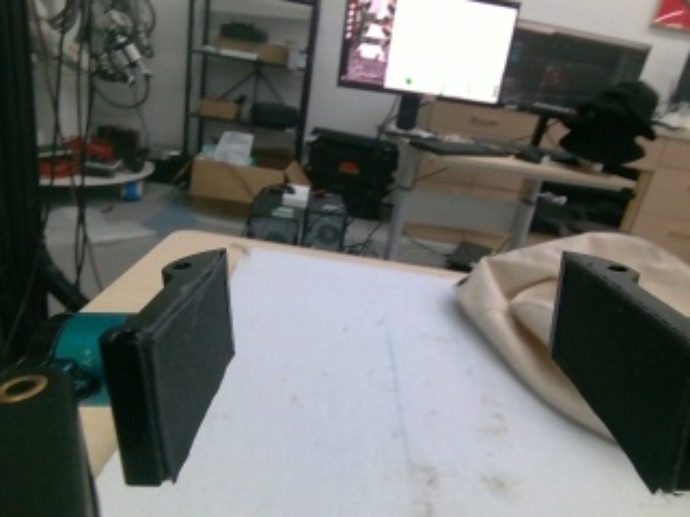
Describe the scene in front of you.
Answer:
My open black gripper fingers are over a table with a worn white surface, and a beige fabric item lies on the right side. Behind it is a cluttered room with a desk, monitors, a black shelf unit and a cardboard box. Cables and other equipment are visible on the left.
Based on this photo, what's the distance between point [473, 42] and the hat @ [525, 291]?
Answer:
1.53m
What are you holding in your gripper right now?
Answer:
Nothing, the gripper is empty.
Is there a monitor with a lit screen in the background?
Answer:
Yes, there is.
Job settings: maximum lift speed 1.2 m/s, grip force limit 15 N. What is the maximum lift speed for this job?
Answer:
1.2 m/s
